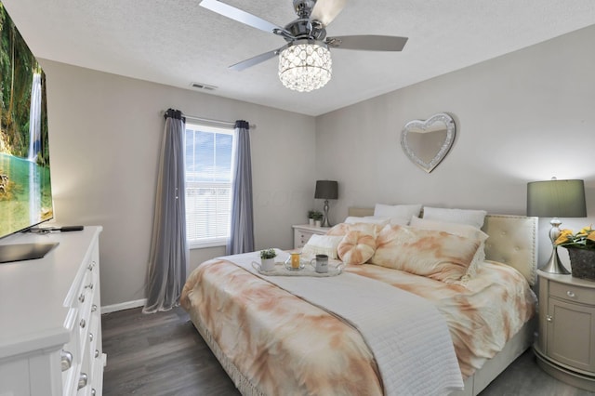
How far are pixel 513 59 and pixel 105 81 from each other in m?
4.00

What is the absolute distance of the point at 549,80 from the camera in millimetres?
2395

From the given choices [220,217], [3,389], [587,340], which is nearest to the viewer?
[3,389]

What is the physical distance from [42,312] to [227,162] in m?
3.38

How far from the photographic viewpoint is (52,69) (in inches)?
110

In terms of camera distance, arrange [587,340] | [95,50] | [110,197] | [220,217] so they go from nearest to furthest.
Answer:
1. [587,340]
2. [95,50]
3. [110,197]
4. [220,217]

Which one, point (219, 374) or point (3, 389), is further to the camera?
point (219, 374)

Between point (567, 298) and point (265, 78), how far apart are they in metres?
3.23

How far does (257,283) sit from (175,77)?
2.47m

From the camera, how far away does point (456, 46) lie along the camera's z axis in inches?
97.5

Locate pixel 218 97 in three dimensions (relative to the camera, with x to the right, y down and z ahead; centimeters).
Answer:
(-103, -132, 377)

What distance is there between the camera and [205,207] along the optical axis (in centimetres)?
378

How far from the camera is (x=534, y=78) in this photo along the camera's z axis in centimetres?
247

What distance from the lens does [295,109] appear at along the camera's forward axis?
438 centimetres

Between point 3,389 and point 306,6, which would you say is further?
point 306,6

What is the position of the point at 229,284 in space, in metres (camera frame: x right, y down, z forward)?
(-0.51, 0.64, 2.13)

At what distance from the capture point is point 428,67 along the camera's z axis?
2.89 meters

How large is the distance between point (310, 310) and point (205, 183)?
8.69 feet

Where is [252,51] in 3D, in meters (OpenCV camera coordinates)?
(-0.40, -1.30, 2.54)

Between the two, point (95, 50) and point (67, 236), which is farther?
point (95, 50)

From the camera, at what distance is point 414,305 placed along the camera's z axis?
1.64 m

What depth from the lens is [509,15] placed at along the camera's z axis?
6.68 ft

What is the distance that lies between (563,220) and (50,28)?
433cm
